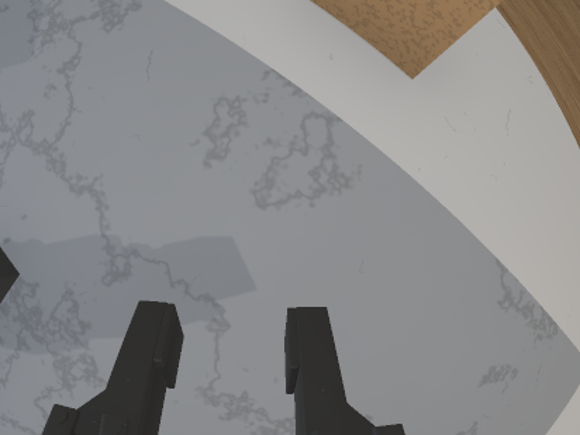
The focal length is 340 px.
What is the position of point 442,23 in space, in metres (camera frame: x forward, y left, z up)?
(0.097, -0.053, 0.066)

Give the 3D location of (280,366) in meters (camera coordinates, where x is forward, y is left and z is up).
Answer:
(0.134, 0.003, -0.062)

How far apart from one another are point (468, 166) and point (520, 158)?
35 mm

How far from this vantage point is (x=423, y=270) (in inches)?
5.49

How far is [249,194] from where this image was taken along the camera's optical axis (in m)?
0.133

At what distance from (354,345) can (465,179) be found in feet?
0.289

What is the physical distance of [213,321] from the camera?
131 millimetres

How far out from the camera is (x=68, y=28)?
124 millimetres

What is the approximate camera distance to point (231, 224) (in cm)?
13.2

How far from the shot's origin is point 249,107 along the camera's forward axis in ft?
0.434

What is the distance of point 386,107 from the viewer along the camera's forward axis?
13.8cm

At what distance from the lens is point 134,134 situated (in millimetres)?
128

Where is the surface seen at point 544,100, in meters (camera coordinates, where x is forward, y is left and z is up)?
(0.147, -0.142, 0.063)

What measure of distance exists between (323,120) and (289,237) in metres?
0.049

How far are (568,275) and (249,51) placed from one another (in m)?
0.203

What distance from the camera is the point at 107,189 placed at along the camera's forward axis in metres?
0.127
